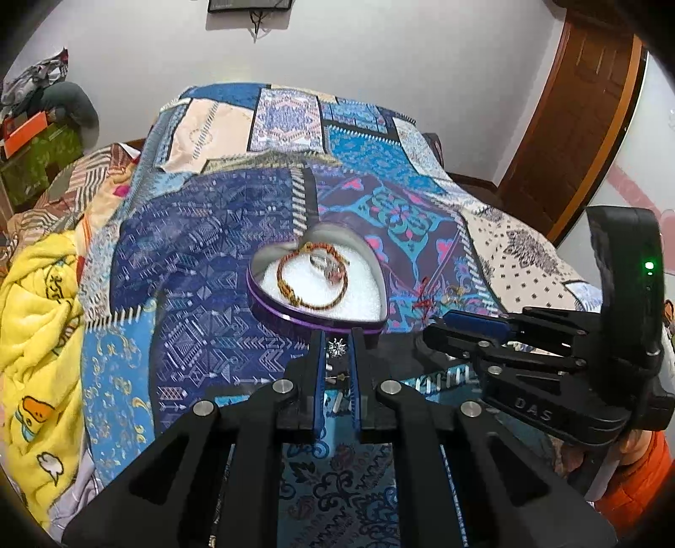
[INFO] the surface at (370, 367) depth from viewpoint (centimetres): 9
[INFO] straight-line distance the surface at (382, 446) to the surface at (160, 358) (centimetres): 15
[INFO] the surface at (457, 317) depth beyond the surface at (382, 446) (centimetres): 4
